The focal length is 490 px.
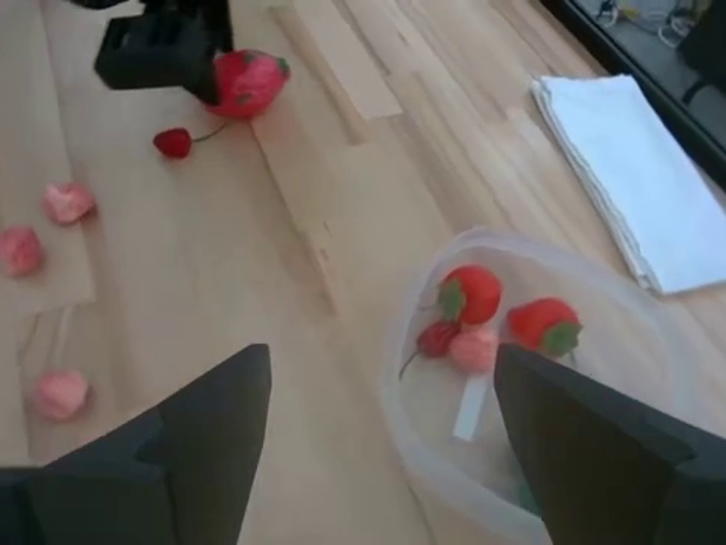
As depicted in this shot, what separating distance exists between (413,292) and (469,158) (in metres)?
0.147

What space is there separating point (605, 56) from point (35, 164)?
21.45 inches

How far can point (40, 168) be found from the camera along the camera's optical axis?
1.107 ft

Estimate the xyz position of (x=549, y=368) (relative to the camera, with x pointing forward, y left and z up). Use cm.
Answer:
(9.2, -3.5, -1.8)

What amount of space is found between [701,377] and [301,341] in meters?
0.275

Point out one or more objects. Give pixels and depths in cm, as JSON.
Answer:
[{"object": "tupperware", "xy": [595, 329], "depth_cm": 34.9}]

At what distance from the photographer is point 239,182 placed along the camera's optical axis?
1.190 ft

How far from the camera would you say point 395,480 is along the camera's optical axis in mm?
272

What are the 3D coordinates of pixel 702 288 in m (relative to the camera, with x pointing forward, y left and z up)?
(0.386, -0.262, -0.012)

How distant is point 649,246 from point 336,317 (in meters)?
0.254

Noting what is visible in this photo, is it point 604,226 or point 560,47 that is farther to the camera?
point 560,47

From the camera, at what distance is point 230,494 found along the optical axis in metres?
0.078

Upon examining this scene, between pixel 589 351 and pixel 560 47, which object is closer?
pixel 589 351

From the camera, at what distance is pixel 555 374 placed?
0.290 ft

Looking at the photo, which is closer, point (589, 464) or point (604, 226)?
point (589, 464)

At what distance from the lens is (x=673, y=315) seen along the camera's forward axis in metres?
0.367

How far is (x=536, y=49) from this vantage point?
52.3cm

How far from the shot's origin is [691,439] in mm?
66
